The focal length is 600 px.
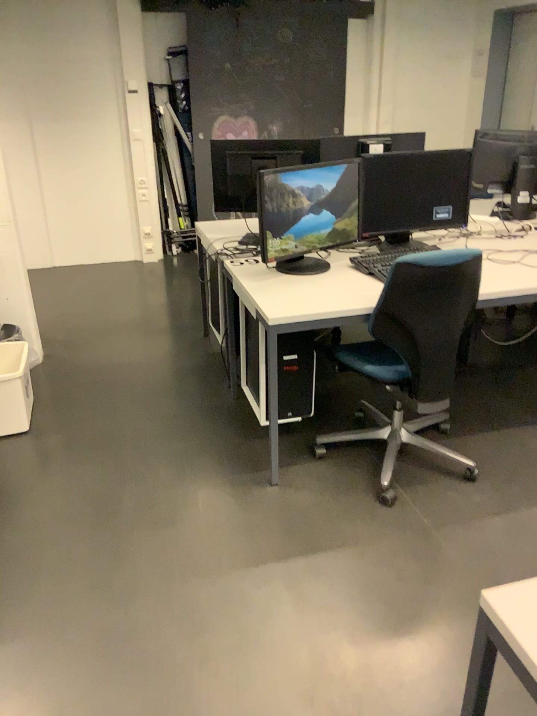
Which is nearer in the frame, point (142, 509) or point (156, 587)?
point (156, 587)

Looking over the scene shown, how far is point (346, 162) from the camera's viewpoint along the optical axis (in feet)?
8.89

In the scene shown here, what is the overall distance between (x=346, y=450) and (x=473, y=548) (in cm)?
72

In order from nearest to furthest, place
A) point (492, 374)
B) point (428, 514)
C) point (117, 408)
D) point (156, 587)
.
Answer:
1. point (156, 587)
2. point (428, 514)
3. point (117, 408)
4. point (492, 374)

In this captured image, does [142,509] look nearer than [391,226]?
Yes

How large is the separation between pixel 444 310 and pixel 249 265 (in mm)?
966

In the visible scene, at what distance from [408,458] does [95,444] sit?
1.39 m

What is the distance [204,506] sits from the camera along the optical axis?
7.52 feet

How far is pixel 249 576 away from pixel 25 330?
2.01m

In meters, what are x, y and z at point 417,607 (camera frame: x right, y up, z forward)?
(0.46, -0.79, 1.84)

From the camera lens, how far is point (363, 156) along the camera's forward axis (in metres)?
2.72

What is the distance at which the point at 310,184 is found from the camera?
254cm

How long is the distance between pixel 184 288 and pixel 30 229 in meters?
1.18

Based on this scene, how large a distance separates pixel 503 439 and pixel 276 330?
129 cm

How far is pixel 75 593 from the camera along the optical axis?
6.26ft

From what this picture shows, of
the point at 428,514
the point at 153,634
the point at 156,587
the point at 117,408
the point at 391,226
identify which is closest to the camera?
the point at 153,634

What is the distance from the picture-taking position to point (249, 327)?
2.62 m

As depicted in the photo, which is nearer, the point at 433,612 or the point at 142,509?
the point at 433,612

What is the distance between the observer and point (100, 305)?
4.39 m

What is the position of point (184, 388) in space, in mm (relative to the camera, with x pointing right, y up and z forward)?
(-441, -205, 3168)

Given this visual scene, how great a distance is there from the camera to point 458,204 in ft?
9.29

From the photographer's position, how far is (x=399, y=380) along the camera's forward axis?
230 centimetres

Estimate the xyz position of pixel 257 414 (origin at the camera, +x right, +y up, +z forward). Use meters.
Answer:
(-0.05, -0.29, 2.72)
